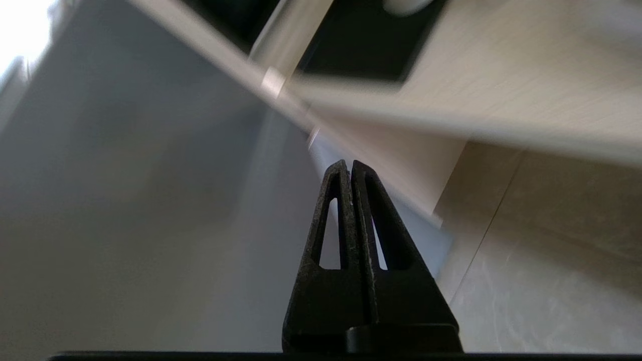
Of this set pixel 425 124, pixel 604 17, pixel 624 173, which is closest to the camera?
pixel 604 17

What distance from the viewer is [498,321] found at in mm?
992

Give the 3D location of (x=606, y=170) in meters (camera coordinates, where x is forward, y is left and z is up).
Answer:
(0.975, -0.854, 0.029)

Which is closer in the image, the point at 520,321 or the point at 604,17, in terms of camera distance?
the point at 604,17

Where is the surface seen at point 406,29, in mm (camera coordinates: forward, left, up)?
(505, -130, 235)

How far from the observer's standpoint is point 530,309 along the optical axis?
954 millimetres

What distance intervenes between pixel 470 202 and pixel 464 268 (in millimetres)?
242

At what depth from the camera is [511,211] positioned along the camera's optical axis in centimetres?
109.6

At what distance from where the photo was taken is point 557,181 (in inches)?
41.14

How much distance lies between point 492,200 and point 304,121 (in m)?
0.849

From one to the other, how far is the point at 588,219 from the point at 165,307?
113.2 cm

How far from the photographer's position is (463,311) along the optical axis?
106.3 centimetres

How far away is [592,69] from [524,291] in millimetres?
876

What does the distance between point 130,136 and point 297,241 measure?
35.6cm

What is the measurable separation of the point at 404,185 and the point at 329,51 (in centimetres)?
47.8

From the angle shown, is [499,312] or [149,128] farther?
[499,312]

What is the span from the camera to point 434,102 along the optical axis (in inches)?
16.66

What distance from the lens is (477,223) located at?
1.151 m

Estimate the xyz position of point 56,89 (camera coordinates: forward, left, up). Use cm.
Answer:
(42.6, 34.9, 12.0)

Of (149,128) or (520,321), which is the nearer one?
(149,128)

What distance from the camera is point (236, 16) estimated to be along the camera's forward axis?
66.3 cm

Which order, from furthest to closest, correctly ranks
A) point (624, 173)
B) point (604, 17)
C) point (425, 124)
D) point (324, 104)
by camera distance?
1. point (624, 173)
2. point (324, 104)
3. point (425, 124)
4. point (604, 17)

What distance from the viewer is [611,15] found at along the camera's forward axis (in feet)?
0.929
